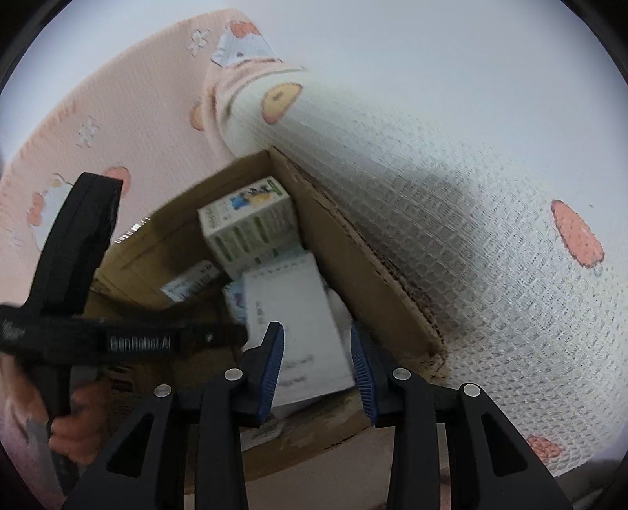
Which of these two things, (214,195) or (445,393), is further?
(214,195)

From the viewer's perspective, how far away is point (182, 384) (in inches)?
10.25

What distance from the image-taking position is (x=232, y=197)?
22.0 centimetres

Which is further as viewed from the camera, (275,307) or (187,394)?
(275,307)

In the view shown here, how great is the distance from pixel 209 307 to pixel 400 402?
304 mm

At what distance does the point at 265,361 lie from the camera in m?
0.09

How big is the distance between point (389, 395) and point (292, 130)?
21.6 centimetres

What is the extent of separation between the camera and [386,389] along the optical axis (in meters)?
0.07

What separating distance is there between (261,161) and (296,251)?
10.0 centimetres

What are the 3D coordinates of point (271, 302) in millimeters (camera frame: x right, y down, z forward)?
(-36, 36, 215)

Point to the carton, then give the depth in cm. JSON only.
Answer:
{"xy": [247, 232], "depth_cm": 21.4}

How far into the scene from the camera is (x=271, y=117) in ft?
0.69

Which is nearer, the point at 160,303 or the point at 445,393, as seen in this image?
the point at 445,393

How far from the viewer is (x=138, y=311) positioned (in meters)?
0.27

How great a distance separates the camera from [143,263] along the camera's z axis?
23.1cm

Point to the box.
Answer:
(353,251)

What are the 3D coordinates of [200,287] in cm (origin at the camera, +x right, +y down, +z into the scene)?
(-15.0, 3.5, 30.1)

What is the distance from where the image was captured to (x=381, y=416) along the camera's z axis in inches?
2.52

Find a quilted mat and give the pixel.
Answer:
(471, 235)

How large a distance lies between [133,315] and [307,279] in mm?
260
